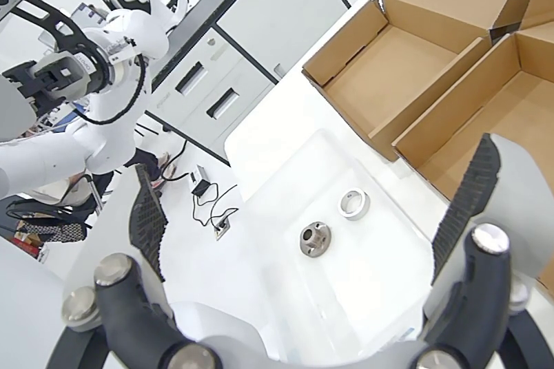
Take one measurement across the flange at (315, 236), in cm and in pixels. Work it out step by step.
Actual size ≈ 5.2 cm
Endpoints: (315, 222), (315, 257)
Size in pixels = 257 - 222 = 35 px
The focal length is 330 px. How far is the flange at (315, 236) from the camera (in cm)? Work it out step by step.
Depth = focal length * actual size / size in pixels = 330 * 5.2 / 35 = 49.0 cm
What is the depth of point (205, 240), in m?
2.09
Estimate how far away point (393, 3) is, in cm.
65.3
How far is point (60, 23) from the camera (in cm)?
36.4
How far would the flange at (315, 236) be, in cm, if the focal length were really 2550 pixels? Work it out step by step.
Depth = focal length * actual size / size in pixels = 2550 * 5.2 / 35 = 378.9 cm
